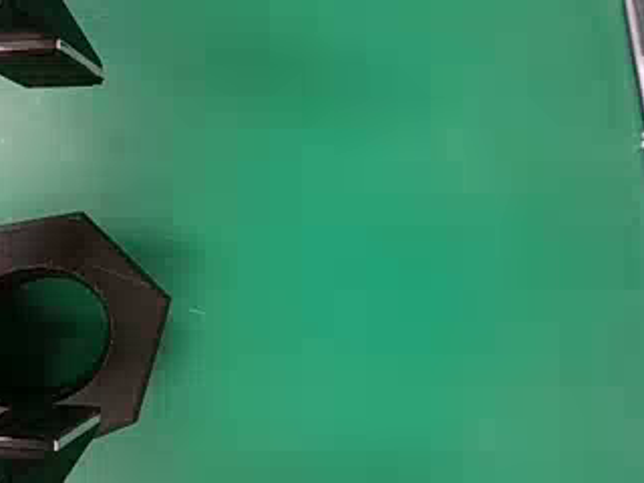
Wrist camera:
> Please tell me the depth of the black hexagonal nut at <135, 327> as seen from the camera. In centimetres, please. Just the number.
17.0
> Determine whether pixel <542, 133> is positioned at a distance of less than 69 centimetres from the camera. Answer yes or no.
yes
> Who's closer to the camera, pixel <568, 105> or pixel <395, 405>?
pixel <395, 405>
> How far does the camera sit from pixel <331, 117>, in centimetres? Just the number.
28.3
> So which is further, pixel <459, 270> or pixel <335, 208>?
pixel <459, 270>
